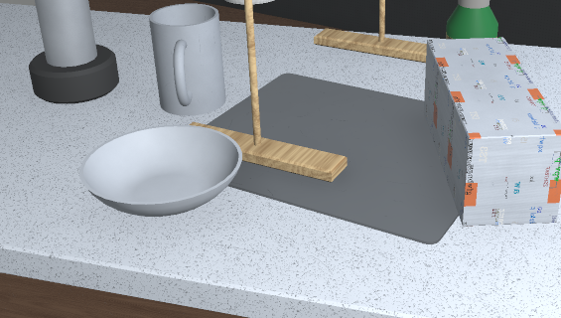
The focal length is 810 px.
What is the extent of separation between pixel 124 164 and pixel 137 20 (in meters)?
0.41

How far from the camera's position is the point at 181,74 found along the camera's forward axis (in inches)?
29.25

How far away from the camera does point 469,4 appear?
76.4 centimetres

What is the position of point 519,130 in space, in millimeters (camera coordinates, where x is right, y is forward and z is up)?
(173, 578, 20)

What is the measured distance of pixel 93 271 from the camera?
0.60 meters

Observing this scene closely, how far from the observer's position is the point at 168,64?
30.72 inches

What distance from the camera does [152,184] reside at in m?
0.68

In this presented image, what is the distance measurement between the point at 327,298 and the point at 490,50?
0.30 metres

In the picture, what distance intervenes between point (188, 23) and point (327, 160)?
0.780 feet

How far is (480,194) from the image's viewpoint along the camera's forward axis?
1.949ft

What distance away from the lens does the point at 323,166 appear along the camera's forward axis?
26.55 inches

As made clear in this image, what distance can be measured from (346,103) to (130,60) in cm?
27.8

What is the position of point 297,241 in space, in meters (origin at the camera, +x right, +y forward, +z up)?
(0.013, 0.606, -0.062)

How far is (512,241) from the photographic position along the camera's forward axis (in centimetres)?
59.2

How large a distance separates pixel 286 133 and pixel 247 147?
0.193ft

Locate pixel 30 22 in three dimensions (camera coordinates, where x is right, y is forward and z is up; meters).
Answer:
(-0.326, 1.068, 0.178)

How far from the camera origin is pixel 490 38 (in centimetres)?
73.9

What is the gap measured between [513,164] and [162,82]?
36.7cm
